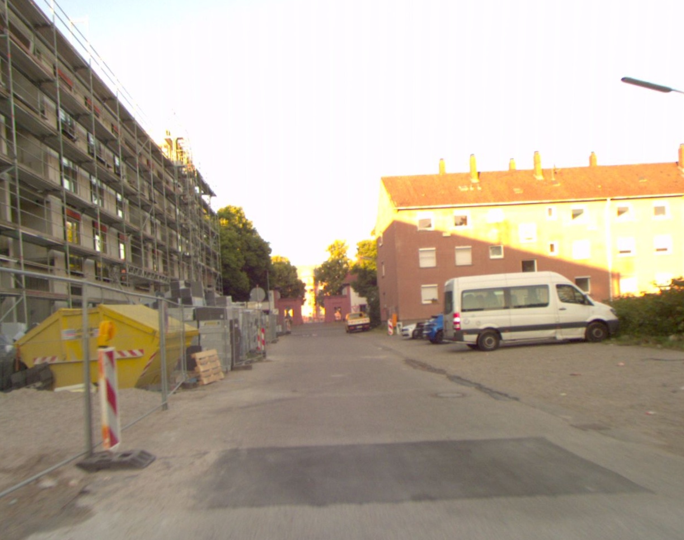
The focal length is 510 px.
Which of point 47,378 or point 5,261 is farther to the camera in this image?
point 5,261

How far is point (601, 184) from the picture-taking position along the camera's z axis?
42.5 meters

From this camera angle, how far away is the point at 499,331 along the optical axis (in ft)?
59.9

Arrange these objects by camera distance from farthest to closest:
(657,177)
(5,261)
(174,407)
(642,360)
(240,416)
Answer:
(657,177) → (5,261) → (642,360) → (174,407) → (240,416)

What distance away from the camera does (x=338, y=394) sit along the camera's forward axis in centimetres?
1061

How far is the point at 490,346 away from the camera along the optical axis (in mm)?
18907

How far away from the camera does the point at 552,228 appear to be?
40859 millimetres

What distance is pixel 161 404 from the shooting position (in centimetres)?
983

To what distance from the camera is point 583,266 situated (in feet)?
134

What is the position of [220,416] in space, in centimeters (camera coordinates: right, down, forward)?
(-212, 255, 848)

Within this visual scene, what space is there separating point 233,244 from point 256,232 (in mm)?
10324

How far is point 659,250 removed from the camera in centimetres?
4127

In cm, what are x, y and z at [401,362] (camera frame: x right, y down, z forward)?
(184, 302, 1615)

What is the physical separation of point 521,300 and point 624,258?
25.7 meters

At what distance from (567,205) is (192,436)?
40.1 m

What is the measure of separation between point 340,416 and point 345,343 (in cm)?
1811

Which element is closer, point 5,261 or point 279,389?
point 279,389

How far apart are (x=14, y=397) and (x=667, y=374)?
13.5 meters

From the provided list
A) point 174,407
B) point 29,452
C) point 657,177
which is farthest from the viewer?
point 657,177

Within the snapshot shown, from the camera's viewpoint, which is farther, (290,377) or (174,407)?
(290,377)

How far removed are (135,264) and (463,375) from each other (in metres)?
19.4

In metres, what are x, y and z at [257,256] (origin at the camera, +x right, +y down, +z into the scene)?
(-11.62, -1.51, 69.00)

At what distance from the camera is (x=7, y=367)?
36.8ft
